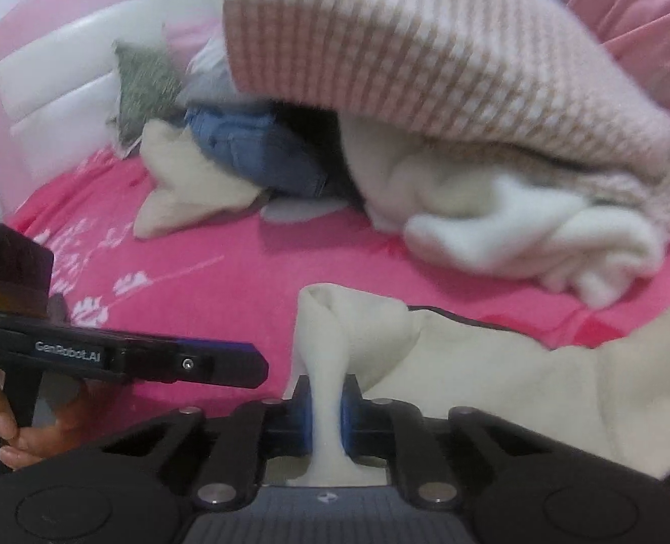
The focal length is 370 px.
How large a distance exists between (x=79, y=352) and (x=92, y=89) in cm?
88.8

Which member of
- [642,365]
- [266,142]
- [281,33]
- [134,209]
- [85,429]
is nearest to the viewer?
[642,365]

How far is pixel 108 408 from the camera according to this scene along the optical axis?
0.654ft

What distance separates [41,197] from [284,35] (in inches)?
29.54

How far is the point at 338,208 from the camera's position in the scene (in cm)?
35.7

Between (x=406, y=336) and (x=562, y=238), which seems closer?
(x=406, y=336)

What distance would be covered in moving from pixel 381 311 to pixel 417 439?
7.9cm

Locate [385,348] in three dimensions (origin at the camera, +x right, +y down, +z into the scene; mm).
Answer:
(20, 30, 147)

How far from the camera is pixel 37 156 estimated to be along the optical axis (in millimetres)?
680

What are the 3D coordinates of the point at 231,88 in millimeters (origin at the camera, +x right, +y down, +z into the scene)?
(-106, -192, 351)

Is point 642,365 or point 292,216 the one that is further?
point 292,216

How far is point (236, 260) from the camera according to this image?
31.4cm

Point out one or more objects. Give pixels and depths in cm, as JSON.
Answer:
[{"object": "padded pink-and-white headboard", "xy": [53, 84], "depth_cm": 63.4}, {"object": "cream garment", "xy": [559, 380], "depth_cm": 14.0}, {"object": "pink floral sheet", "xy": [239, 269], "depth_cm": 30.2}]

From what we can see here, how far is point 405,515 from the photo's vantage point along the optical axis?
0.050 meters

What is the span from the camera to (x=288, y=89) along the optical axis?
0.817 feet

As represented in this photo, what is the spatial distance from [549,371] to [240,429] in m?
0.130

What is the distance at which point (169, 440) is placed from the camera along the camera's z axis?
2.68 inches

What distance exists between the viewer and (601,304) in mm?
201
